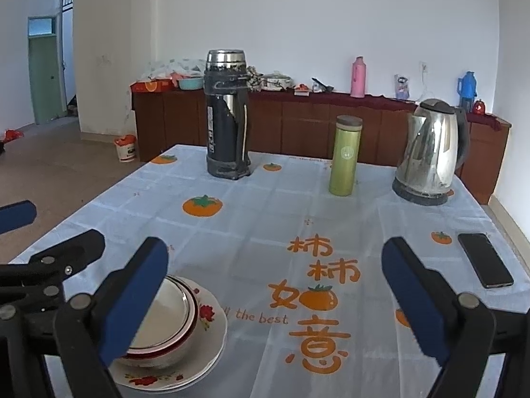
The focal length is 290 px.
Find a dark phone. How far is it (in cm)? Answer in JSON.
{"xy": [490, 268], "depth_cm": 40.1}
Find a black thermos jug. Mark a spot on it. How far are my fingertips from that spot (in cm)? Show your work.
Where the fingertips would meet: pixel (275, 241), depth ≈ 12.9 cm
Black thermos jug: pixel (227, 97), depth ≈ 69.5 cm
Ahead = object depth - fingertip depth = 69.5 - 12.9 = 56.6 cm
Right of the fingertips ≈ -11.3 cm
Down from the fingertips ≈ -19.0 cm
Straight-line distance = sqrt(ahead^2 + right^2 + down^2) = sqrt(56.6^2 + (-11.3)^2 + (-19.0)^2) = 60.8 cm
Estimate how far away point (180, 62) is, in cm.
278.2
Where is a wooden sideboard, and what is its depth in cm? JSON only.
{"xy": [288, 123], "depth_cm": 245.1}
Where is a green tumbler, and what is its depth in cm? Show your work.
Position in the image: (349, 125)
Edges: (341, 196), (350, 115)
Span in the image = sqrt((350 - 341)^2 + (196 - 115)^2) = 81 px
True span ≈ 19.3 cm
Distance from the camera = focal length * true span / span in the image = 290 * 19.3 / 81 = 69.1 cm
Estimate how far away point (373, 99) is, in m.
2.43
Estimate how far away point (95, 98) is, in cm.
337.4
